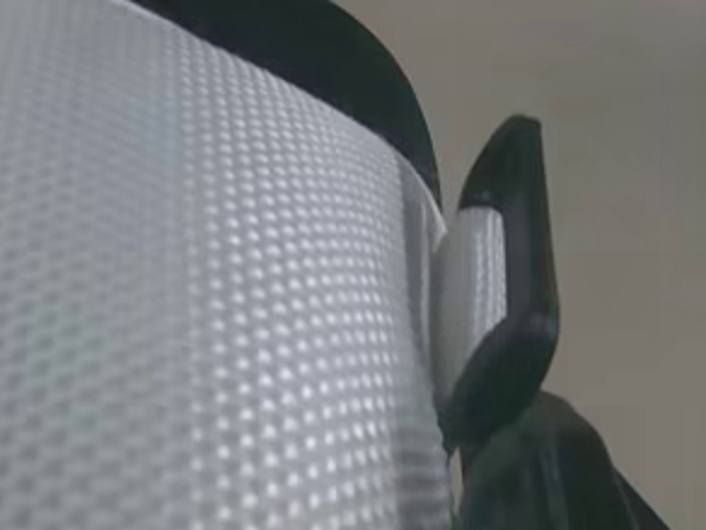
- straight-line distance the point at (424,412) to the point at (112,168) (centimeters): 3.3
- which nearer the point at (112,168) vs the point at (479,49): point at (112,168)
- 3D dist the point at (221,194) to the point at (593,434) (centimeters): 3.6
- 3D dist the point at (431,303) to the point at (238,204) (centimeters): 2.1
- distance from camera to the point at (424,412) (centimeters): 8.0
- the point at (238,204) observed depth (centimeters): 8.1
